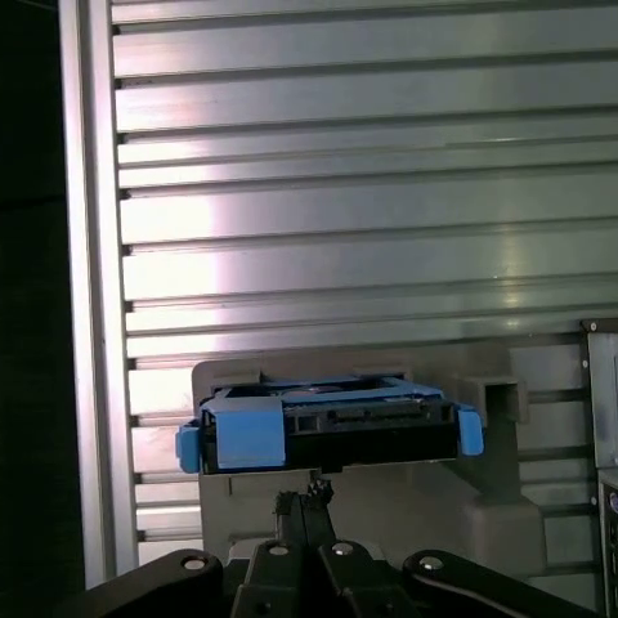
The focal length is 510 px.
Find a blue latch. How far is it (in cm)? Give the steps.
Location: (471, 444)
Edges: (469, 406), (472, 455)
Size in the image = √((472 - 469)² + (455 - 406)²) = 49 px
Actual size ≈ 1.8 cm
Depth = focal length × actual size / size in the image = 510 × 1.8 / 49 = 18.7 cm
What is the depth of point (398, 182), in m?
0.357
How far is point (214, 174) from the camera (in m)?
0.358
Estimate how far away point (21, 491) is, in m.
1.144
